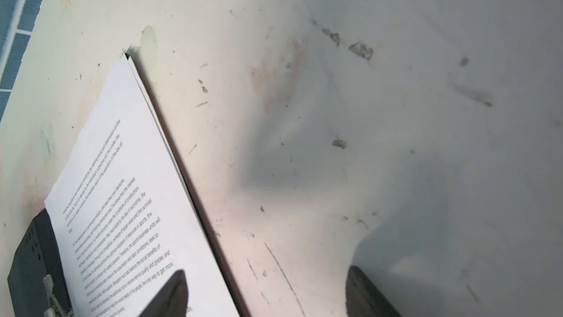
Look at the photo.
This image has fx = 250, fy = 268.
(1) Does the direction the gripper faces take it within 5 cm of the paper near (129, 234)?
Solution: Nope.
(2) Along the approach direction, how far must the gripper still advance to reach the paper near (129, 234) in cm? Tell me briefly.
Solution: Still 7.2 cm.
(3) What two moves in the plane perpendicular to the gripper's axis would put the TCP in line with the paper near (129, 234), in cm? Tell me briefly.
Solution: Go 9.4 cm left and 5.3 cm down.
